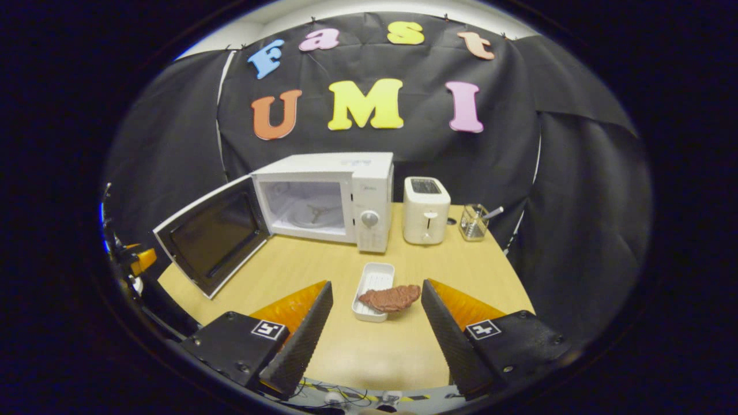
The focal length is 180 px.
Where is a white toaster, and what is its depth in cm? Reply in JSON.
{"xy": [426, 202], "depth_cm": 48.2}
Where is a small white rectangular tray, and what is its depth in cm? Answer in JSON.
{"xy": [377, 275], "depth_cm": 42.3}
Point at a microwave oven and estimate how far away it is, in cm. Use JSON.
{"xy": [316, 196], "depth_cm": 73.7}
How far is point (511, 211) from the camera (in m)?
0.818
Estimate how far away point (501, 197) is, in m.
0.801
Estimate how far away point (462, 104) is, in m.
0.649
